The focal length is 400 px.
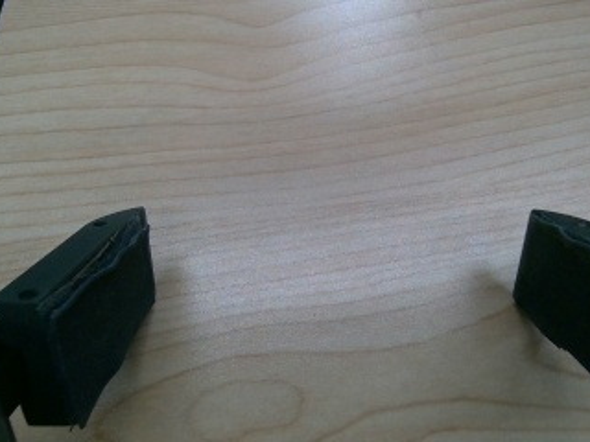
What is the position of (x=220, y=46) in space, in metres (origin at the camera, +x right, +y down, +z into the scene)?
(-0.025, -0.059, 0.135)

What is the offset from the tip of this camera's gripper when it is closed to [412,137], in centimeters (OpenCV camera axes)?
(2.6, -3.3, 0.7)

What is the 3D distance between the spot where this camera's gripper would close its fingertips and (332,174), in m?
0.02

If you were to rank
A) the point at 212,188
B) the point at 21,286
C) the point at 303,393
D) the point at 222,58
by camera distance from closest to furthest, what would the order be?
the point at 21,286 < the point at 303,393 < the point at 212,188 < the point at 222,58

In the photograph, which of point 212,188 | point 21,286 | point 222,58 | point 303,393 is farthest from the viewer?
point 222,58

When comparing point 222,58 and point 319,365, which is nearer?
point 319,365

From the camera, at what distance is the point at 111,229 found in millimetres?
77

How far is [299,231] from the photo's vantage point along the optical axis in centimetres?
10.8

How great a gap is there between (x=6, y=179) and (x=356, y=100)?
4.20 inches

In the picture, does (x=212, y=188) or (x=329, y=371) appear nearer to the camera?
(x=329, y=371)

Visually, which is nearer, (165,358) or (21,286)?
(21,286)

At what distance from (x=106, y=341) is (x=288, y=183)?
63mm

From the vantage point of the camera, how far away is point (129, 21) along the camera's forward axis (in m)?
0.14

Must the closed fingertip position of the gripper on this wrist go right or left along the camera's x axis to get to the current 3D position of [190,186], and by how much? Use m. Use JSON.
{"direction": "left", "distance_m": 0.038}

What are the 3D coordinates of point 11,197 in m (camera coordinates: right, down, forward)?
(-0.080, -0.007, 0.112)

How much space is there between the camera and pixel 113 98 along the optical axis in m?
0.13

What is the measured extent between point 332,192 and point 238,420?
0.204 ft

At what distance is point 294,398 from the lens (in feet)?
0.30

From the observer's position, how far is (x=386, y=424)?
0.09 metres

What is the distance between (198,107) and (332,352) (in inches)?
3.25

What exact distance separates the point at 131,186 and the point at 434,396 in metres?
0.10

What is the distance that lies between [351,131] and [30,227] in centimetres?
9.4

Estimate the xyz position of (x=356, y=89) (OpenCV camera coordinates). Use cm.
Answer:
(2.0, -4.2, 12.8)

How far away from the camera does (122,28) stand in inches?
5.46

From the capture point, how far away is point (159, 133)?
0.395 ft

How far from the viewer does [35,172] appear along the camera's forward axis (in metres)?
0.12

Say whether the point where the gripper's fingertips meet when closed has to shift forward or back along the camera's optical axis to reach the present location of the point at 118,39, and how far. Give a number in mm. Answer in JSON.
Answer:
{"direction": "forward", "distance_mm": 23}
